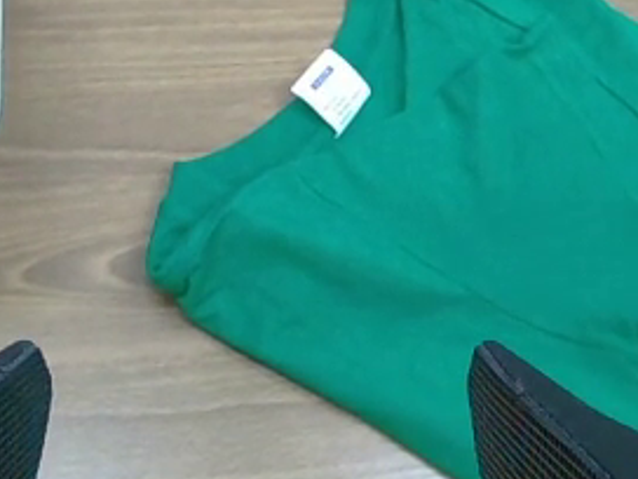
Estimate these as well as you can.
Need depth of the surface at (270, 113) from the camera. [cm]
43.3
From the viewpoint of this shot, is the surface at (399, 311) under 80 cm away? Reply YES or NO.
YES
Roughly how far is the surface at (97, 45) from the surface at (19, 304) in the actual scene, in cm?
13.2
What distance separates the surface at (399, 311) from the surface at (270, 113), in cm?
11.2
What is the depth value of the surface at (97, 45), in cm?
42.9
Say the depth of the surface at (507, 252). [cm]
41.9
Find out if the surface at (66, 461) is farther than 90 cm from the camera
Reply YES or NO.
NO
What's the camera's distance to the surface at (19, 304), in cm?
37.2
